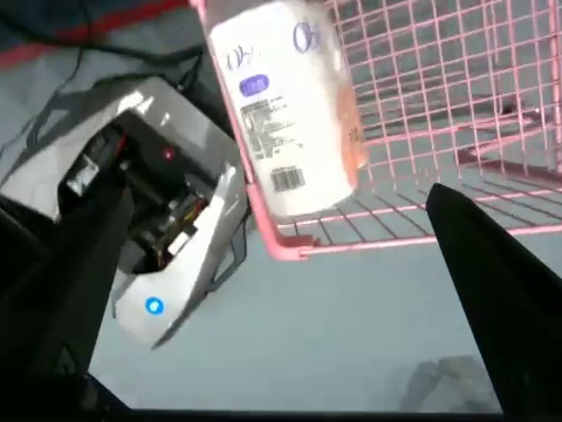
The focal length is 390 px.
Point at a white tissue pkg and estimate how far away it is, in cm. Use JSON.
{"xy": [283, 106], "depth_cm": 28.4}
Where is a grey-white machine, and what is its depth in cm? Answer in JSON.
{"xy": [156, 235], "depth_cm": 98.4}
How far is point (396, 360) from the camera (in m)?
1.145
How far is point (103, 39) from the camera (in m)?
0.873
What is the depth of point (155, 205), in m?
0.939
